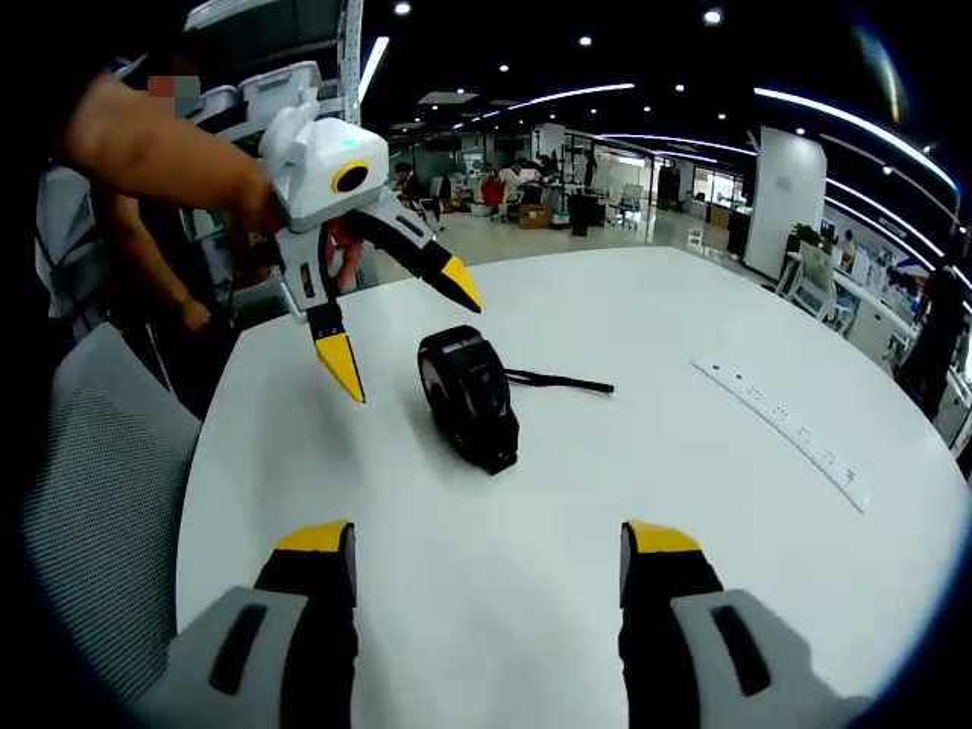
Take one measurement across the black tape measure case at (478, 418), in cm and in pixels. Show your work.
True size ~ 10.9 cm
Edges: (445, 330), (498, 471)
Apparent size = sqrt((498 - 445)**2 + (471 - 330)**2) = 151 px
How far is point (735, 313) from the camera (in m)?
0.472
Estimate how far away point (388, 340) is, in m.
0.395
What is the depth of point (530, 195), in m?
4.426
